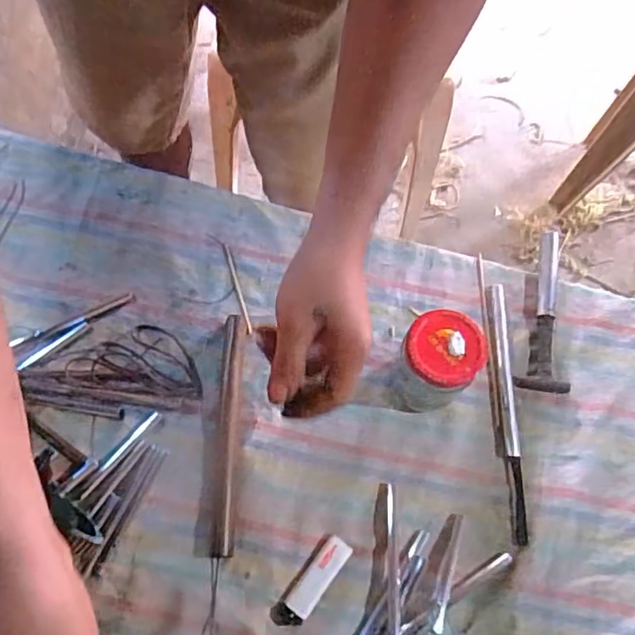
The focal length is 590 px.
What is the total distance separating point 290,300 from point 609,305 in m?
0.364

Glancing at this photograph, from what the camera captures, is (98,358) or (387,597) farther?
(98,358)

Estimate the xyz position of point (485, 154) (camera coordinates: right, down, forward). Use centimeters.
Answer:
(36.9, -35.9, 133.0)

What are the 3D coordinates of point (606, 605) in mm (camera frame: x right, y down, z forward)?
(246, 245, 497)

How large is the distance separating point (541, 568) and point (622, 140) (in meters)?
0.844

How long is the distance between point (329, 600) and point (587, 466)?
0.262m

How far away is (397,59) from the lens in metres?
0.408

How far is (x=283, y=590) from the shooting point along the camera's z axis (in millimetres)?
478

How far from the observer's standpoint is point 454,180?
130.4 cm

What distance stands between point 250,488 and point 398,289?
241 millimetres

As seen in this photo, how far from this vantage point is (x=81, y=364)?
54.2cm

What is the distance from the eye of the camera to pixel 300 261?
415 mm

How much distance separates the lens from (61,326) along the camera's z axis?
552mm

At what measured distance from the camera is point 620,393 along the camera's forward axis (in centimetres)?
56.0

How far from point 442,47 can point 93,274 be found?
0.378 metres

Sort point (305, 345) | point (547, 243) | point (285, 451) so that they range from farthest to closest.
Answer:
point (547, 243) → point (285, 451) → point (305, 345)

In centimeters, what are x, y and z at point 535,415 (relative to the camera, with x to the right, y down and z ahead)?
(20.4, 9.2, 55.4)

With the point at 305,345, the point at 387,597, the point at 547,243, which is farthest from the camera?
the point at 547,243

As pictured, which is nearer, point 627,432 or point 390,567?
point 390,567

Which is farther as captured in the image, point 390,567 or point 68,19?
point 68,19

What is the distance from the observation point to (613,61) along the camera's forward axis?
4.693 feet

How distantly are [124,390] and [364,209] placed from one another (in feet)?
0.927

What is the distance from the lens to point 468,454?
53.7cm
